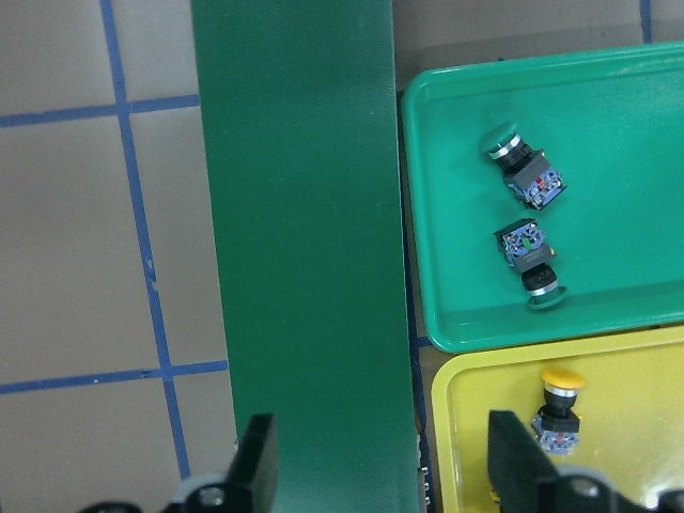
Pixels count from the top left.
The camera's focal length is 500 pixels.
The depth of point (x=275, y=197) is 0.388m.
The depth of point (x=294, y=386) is 0.409m.
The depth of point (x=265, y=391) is 0.408m.
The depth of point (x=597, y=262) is 0.473m.
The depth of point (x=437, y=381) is 0.457m.
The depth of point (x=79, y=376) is 0.476m.
